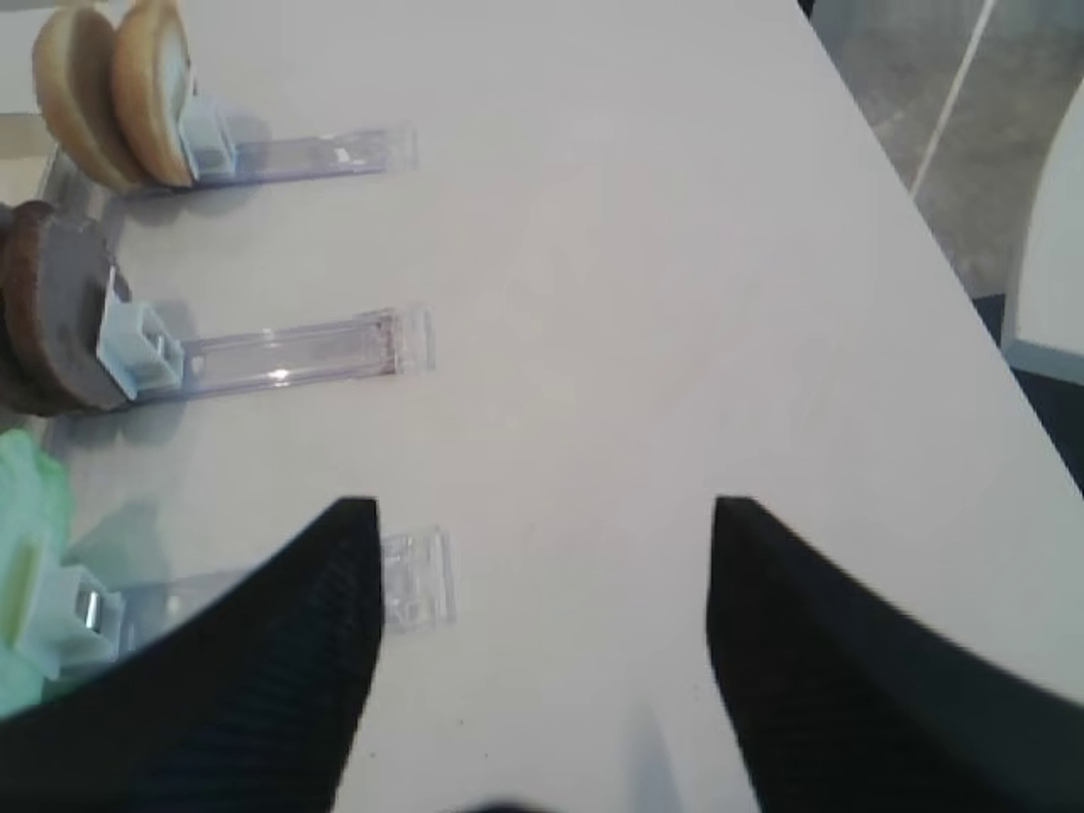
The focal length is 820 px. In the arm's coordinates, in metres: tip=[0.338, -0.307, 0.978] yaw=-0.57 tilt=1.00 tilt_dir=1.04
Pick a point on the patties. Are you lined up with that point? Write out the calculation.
Patties: at (51, 324)
Spot straight below the gripper: (569, 797)
Offset right in the image: about -0.199 m
Offset up in the image: about 0.156 m
Image right, in the arm's axes = (cos(yaw), sin(yaw)) = (cos(-0.57), sin(-0.57)) = (0.842, -0.540)
Image up, in the arm's axes = (-sin(yaw), cos(yaw)) = (0.540, 0.842)
Move = offset right * image right + offset up * image up = -0.199 * (0.842, -0.540) + 0.156 * (0.540, 0.842) = (-0.083, 0.239) m
Goal = tip + move = (0.338, -0.307) + (-0.083, 0.239) = (0.255, -0.068) m
Length of the move = sqrt((-0.083)^2 + 0.239^2) = 0.253 m
Lined up (within 0.02 m)? 0.253 >= 0.02, so no
